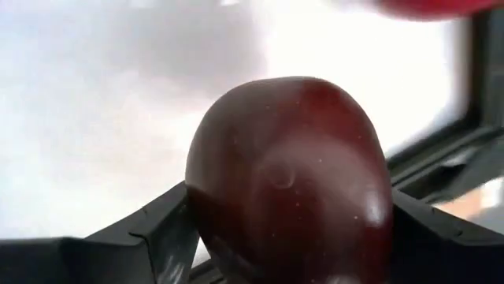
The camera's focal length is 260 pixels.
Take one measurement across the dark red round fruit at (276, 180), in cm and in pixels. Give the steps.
Real span ≈ 6.2 cm
Opposite edges: (186, 180), (388, 180)
Span in pixels = 388 − 186 = 202 px
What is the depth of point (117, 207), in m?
0.20
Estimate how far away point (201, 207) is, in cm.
7.9
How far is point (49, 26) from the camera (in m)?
0.12
